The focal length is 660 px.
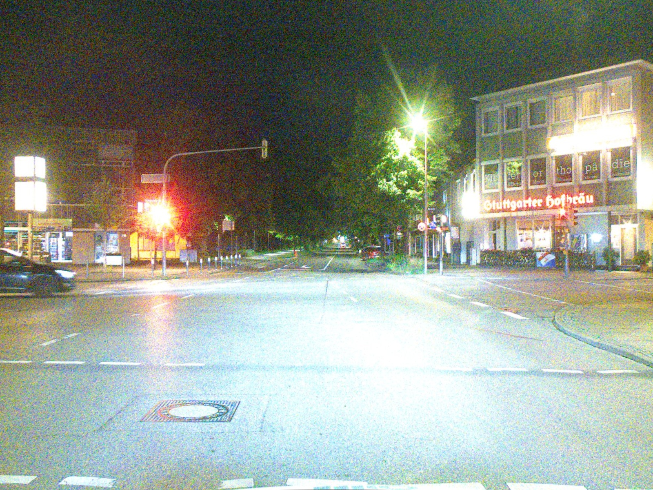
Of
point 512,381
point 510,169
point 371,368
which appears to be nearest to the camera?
point 512,381

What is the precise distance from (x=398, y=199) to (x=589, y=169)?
10994mm

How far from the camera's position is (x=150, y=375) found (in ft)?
25.6

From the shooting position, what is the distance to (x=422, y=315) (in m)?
14.7

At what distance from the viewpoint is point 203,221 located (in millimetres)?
58998

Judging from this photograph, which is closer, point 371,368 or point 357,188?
point 371,368

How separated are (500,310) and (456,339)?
17.9 feet

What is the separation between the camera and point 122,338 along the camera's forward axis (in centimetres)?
1072

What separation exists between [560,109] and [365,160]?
11.8m

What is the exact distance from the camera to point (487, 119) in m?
41.0

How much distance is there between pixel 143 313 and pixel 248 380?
7.57 meters

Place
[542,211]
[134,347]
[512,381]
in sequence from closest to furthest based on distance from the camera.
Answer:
1. [512,381]
2. [134,347]
3. [542,211]

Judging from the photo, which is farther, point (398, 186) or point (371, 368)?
point (398, 186)

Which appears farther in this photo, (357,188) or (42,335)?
(357,188)

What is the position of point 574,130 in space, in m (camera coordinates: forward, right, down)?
(35.92, 13.56, -5.95)

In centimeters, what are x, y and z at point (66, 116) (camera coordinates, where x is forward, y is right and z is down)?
(5592, -2201, -1031)

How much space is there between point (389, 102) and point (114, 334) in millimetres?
33446

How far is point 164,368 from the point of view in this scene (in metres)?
8.13

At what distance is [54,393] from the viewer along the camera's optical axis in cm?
673

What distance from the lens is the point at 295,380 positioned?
7.61m

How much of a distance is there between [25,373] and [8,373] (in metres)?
0.18

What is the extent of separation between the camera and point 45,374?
768 cm

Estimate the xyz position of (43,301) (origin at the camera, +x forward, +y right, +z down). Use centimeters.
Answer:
(1847, -791, 150)
